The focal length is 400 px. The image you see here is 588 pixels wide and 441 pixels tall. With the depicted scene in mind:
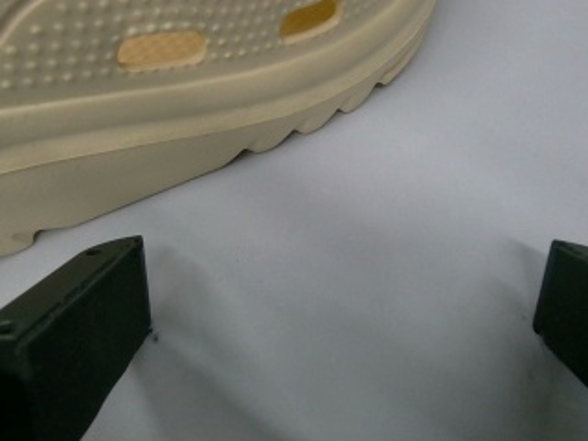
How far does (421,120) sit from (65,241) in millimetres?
107

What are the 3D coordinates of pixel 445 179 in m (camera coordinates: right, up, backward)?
(0.044, 0.012, -0.115)

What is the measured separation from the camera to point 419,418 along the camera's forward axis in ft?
0.29

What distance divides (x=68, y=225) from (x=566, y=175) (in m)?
0.14

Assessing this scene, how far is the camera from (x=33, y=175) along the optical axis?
0.09m

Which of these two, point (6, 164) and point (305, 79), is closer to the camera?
point (6, 164)

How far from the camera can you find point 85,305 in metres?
0.06

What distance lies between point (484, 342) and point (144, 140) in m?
0.09

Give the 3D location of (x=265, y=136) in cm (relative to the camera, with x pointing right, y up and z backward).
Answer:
(-0.8, 2.4, -11.3)

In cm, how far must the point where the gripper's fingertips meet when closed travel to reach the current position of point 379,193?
2.0

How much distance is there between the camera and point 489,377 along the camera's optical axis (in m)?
0.09

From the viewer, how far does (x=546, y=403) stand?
0.286ft

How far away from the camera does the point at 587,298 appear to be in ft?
0.23

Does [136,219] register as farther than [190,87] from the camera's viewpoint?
Yes

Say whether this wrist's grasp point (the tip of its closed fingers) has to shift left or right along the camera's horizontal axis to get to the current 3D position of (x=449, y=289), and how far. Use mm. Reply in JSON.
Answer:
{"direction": "right", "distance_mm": 28}

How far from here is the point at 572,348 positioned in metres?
0.07

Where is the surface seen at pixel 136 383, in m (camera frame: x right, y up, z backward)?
(-0.036, -0.037, -0.091)

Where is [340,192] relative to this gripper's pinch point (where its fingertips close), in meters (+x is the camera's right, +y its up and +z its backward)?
(0.003, 0.015, -0.002)

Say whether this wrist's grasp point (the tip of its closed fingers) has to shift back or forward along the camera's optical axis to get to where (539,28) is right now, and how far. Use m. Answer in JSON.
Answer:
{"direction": "forward", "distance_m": 0.030}

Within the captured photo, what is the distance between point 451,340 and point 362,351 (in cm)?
2.1

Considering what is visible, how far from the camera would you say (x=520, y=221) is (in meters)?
0.11

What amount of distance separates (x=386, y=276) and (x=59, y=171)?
3.21 inches

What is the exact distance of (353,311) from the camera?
9.8 centimetres

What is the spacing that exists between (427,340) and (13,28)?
4.11 inches

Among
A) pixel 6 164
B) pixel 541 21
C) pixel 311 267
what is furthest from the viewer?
pixel 541 21

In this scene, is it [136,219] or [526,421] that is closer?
[526,421]

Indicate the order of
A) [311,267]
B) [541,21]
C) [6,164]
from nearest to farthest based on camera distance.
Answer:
[6,164] → [311,267] → [541,21]
